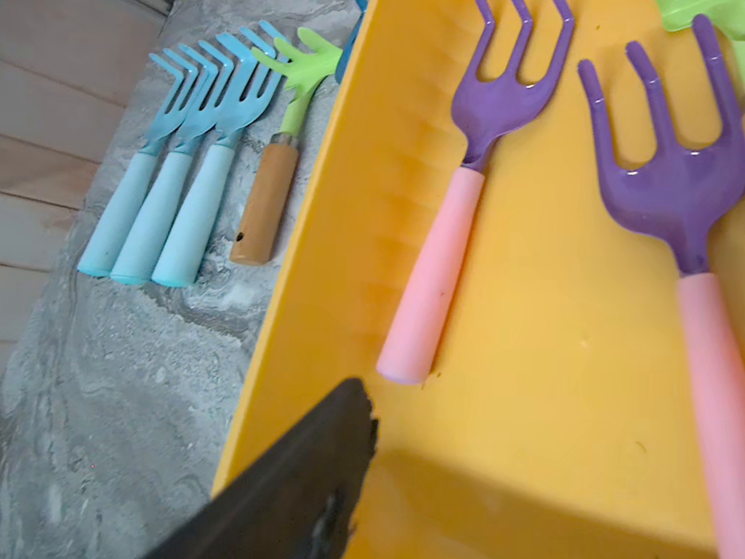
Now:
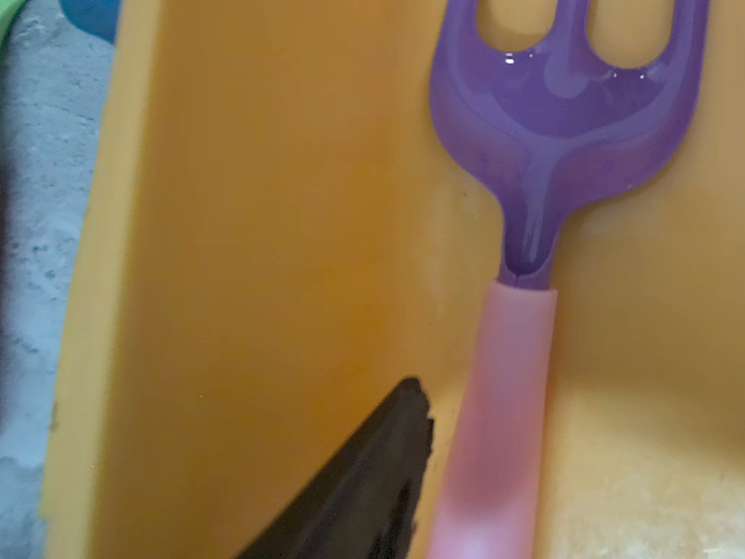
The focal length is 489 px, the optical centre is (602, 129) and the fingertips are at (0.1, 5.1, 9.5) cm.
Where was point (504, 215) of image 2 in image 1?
[467, 142]
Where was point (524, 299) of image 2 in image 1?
[462, 173]
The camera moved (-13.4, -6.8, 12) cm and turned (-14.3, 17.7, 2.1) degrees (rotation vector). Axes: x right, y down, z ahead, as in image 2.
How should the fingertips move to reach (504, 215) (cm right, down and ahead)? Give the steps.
Same point in image 1: (467, 142)
Lens distortion: small
Without the rotation = (467, 142) rotated by (14.3, -17.7, -2.1) degrees = (274, 19)
Parallax in x = 274 - 504 = -230 px
Pixels from centre = 274 - 602 = -328 px
Depth = (focal length * move right - pixels from centre * move ahead) / parallax = (489 * (-13.4) - (-328) * 12) / (-230) = (-6552.6 - (-3936)) / (-230) = -2616.6 / (-230) = 11.4 cm
Right of the camera ~ -2.3 cm
Down from the camera ~ 1.8 cm
Offset = (right, down, depth) - fingertips = (-2.3, 1.8, 11.4) - (0.1, 5.1, 9.5) = (-2.4, -3.3, 1.9) cm
Between the fingers? no
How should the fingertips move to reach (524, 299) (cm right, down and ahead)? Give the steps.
Same point in image 1: (462, 173)
Lens distortion: small
Without the rotation = (462, 173) rotated by (14.3, -17.7, -2.1) degrees = (273, 56)
Parallax in x = 273 - 524 = -251 px
Pixels from centre = 273 - 602 = -329 px
Depth = (focal length * move right - pixels from centre * move ahead) / parallax = (489 * (-13.4) - (-329) * 12) / (-251) = (-6552.6 - (-3948)) / (-251) = -2604.6 / (-251) = 10.4 cm
Right of the camera ~ -1.7 cm
Down from the camera ~ 3.4 cm
Offset = (right, down, depth) - fingertips = (-1.7, 3.4, 10.4) - (0.1, 5.1, 9.5) = (-1.8, -1.7, 0.9) cm
Between the fingers? no
